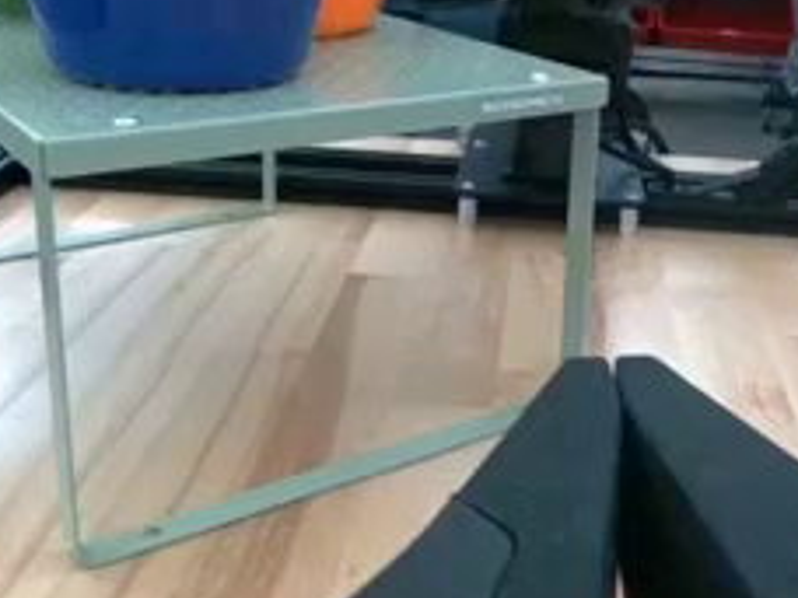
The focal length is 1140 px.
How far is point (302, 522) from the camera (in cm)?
41.8
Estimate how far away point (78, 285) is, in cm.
61.0
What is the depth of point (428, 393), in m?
0.52
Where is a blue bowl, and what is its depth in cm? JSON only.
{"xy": [152, 29], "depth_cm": 38.5}
